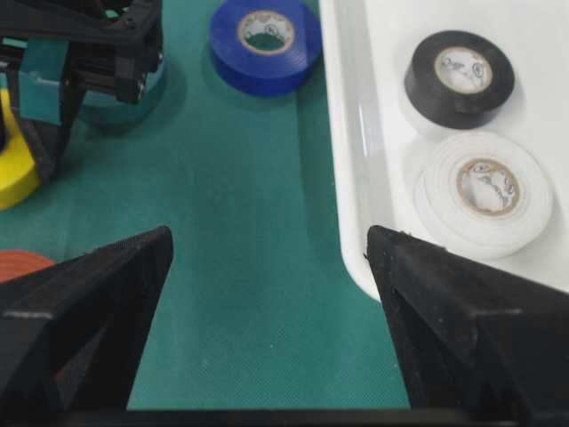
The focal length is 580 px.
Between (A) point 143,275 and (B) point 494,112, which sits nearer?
(A) point 143,275

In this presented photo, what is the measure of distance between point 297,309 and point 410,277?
0.639 ft

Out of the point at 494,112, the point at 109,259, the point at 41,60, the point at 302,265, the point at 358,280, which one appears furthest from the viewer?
the point at 494,112

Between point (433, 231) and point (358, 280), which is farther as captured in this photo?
point (433, 231)

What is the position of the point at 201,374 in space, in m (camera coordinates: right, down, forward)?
(-0.041, 0.076, 0.291)

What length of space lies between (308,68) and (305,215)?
96mm

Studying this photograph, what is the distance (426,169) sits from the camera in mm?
331

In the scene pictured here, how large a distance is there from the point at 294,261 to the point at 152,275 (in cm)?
18.8

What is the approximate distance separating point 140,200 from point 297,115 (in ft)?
0.365

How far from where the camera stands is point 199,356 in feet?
0.968

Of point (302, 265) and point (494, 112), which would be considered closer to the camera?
point (302, 265)

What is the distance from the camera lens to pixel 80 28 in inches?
9.40

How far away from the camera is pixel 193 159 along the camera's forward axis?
34.3 centimetres

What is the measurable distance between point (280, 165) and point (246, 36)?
93mm

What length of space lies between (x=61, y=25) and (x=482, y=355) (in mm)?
217

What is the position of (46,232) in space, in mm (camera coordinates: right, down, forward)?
(-128, 5, 315)

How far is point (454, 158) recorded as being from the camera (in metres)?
0.333

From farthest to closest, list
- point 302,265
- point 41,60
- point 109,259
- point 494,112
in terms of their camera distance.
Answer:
point 494,112
point 302,265
point 41,60
point 109,259

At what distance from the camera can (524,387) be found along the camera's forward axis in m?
0.078

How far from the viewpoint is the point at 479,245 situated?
31.3cm

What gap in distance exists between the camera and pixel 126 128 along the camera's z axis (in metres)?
0.348

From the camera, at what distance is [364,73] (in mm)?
377

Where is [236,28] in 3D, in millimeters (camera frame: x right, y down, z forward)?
(-29, -122, 365)
